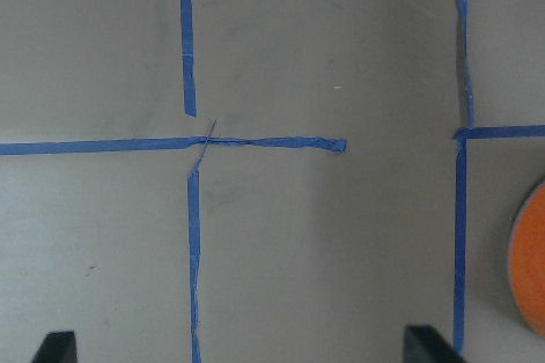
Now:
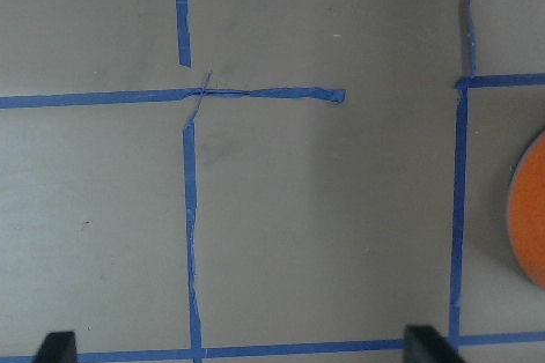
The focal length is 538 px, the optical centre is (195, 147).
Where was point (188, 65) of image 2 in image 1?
[193, 115]
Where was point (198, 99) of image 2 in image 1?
[203, 148]
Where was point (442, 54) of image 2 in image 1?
[441, 106]
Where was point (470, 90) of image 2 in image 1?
[469, 141]
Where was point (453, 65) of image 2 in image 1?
[451, 116]
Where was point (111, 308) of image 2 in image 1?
[114, 354]
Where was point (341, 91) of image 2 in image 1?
[343, 141]
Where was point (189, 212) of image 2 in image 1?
[193, 258]
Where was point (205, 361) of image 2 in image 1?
out of view
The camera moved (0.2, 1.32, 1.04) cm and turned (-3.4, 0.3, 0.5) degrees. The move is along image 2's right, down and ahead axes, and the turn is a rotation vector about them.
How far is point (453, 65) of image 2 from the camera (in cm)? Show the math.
In image 1: (451, 116)
Lens distortion: small
With the camera's turn undone = (451, 116) rotated by (3.4, -0.3, -0.5) degrees = (448, 82)
Shift in y = 82 - 65 = 17 px
Pixels from centre = 82 - 147 = -65 px
Depth = (focal length × move down - pixels from centre × move ahead) / shift = (538 × 1.32 - (-65) × 1.04) / 17 = (710.16 - (-67.6)) / 17 = 777.76 / 17 = 45.8 cm
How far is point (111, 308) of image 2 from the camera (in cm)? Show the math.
In image 1: (114, 354)
Lens distortion: small
With the camera's turn undone = (114, 354) rotated by (3.4, -0.3, -0.5) degrees = (114, 319)
Shift in y = 319 - 308 = 11 px
Pixels from centre = 319 - 147 = 172 px
Depth = (focal length × move down - pixels from centre × move ahead) / shift = (538 × 1.32 - 172 × 1.04) / 11 = (710.16 - 178.88) / 11 = 531.28 / 11 = 48.3 cm
